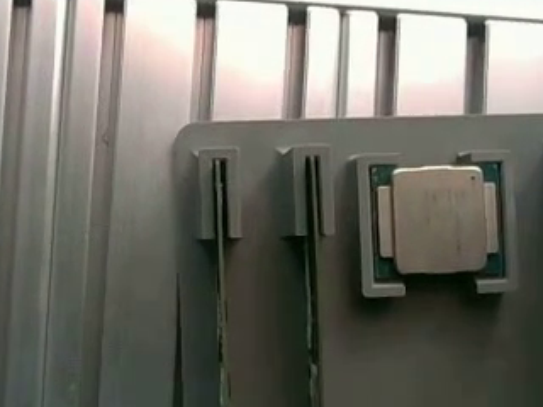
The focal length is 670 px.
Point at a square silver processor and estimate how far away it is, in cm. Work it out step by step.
Position in the image: (436, 211)
Endpoints: (431, 166), (437, 273)
Apparent size = sqrt((437 - 431)**2 + (273 - 166)**2) = 107 px
Real size ~ 4.3 cm
Depth = focal length * real size / apparent size = 670 * 4.3 / 107 = 26.9 cm
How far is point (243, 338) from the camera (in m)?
0.277
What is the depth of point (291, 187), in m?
0.266
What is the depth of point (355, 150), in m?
0.281
